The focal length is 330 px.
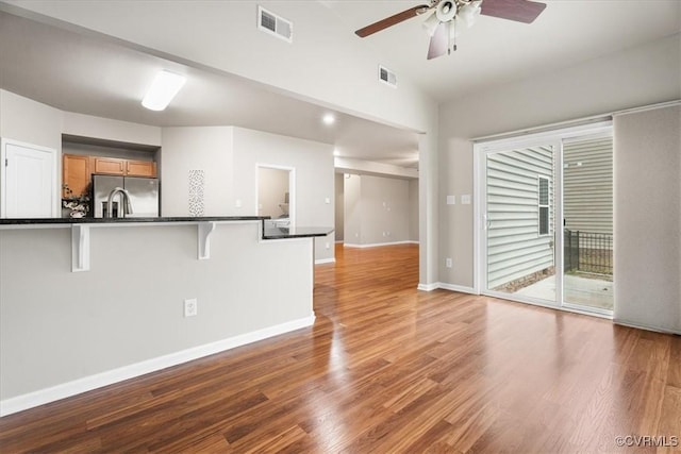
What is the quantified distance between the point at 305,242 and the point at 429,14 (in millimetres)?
2124

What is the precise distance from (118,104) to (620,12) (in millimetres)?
5737

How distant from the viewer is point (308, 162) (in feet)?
22.5

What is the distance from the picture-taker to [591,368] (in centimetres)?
229

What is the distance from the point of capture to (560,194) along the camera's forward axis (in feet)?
12.2

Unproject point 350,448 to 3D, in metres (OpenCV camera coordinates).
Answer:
(0.05, 1.03, 1.53)

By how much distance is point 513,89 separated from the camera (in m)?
4.04

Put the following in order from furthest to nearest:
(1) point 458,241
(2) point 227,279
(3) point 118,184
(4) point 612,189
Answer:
(3) point 118,184 → (1) point 458,241 → (4) point 612,189 → (2) point 227,279

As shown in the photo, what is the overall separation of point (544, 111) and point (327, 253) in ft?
15.8

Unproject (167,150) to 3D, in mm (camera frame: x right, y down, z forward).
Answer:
(-3042, -1348, 5766)

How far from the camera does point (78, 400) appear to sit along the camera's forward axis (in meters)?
1.95

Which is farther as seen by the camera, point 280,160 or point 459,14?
point 280,160

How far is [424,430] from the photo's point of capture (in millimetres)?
1658

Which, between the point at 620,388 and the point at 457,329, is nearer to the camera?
the point at 620,388

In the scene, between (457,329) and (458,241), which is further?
(458,241)

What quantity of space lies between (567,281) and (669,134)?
1696 millimetres

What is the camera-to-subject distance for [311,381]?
2.15 meters

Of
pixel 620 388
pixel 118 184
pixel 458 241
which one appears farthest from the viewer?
pixel 118 184

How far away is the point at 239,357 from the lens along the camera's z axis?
2518 mm

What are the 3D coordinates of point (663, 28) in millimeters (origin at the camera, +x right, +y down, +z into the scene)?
(2896, -1785, 2939)

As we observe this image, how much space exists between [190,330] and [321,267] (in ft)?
14.2

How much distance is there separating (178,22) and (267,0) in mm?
883

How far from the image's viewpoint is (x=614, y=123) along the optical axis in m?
3.24
